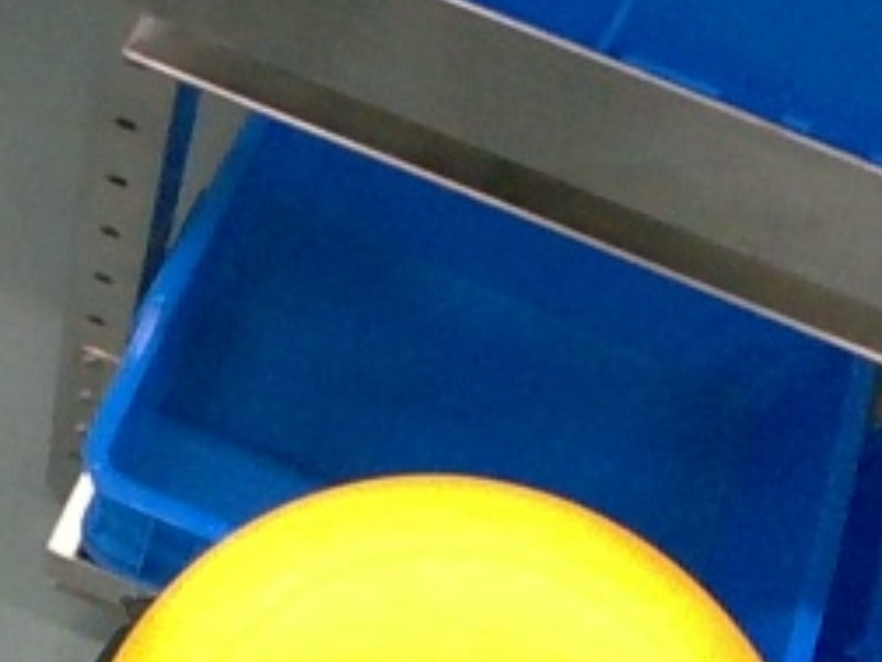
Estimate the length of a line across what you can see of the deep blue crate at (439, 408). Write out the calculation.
True span ≈ 42.5 cm
Edges: (135, 335), (843, 506)
Apparent span = √((843 − 135)² + (506 − 335)²) = 728 px
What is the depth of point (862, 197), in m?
0.452
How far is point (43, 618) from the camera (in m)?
1.095
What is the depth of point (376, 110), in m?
0.524
